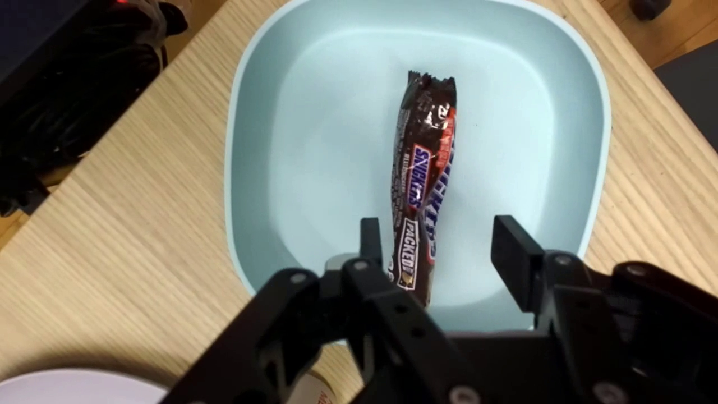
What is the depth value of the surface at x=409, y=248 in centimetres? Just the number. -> 20.4
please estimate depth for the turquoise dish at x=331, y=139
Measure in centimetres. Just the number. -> 23.2
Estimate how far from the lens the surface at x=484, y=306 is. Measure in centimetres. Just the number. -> 24.2
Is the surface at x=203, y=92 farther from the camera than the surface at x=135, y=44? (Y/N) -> N
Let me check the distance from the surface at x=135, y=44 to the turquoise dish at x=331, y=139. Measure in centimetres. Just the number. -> 21.3
